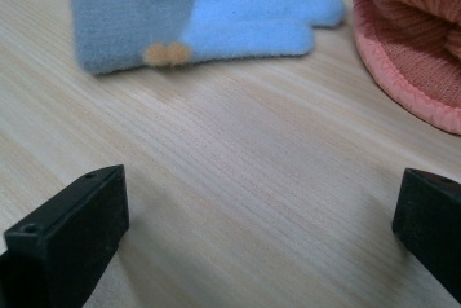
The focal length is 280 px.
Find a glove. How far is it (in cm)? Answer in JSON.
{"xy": [132, 33], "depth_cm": 12.4}
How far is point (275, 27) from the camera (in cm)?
13.6
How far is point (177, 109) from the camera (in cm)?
12.1
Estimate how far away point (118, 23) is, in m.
0.122
